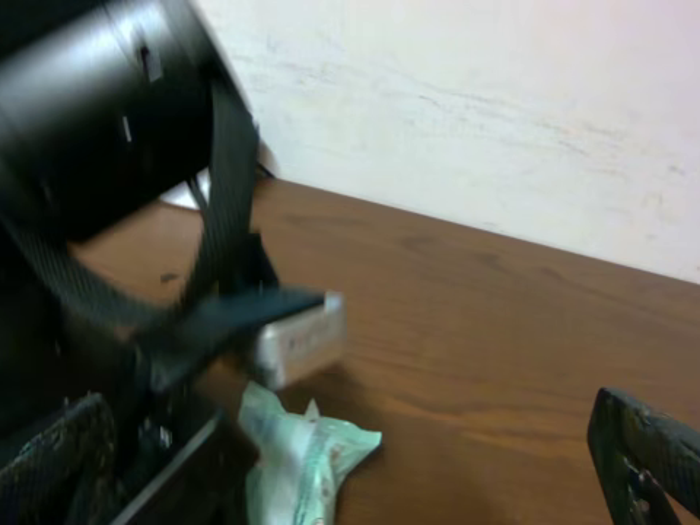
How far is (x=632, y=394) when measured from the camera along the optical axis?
1.284 ft

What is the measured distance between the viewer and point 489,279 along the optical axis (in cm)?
50.6

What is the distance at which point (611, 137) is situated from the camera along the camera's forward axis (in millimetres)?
530

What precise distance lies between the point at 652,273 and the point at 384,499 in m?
0.506

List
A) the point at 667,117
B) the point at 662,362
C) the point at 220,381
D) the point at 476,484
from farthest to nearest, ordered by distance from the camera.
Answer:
1. the point at 667,117
2. the point at 662,362
3. the point at 220,381
4. the point at 476,484

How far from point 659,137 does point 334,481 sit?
51.3 centimetres

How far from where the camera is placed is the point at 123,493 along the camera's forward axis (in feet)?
0.396

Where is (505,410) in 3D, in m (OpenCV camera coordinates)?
(0.113, 0.108, 0.347)

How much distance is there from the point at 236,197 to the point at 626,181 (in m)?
0.556

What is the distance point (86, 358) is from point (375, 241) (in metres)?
0.415

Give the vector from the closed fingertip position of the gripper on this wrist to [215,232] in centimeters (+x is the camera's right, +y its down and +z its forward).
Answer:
(-3.4, -4.2, 3.0)

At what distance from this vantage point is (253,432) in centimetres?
24.7

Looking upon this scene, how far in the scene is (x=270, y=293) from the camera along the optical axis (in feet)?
0.572

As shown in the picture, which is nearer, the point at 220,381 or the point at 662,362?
the point at 220,381

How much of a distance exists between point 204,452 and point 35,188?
7.7 cm

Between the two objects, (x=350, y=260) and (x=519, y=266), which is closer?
(x=350, y=260)

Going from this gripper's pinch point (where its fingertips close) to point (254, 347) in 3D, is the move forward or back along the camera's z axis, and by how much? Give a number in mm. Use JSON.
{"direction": "forward", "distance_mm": 65}

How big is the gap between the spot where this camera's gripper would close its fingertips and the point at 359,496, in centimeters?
19.6

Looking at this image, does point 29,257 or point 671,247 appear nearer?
point 29,257

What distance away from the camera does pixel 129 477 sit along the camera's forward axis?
12.4cm

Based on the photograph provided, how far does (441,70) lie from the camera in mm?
526

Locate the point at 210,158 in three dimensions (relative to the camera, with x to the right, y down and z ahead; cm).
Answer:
(-3.7, -2.7, 12.3)

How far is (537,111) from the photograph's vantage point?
529mm

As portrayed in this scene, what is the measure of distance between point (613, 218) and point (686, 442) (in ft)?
1.878

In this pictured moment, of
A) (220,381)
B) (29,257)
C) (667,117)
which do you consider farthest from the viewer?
(667,117)

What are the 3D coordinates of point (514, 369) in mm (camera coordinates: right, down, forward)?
(134, 87, 388)

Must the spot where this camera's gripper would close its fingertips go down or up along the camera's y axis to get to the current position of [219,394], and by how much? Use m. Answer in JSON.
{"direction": "down", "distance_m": 0.050}
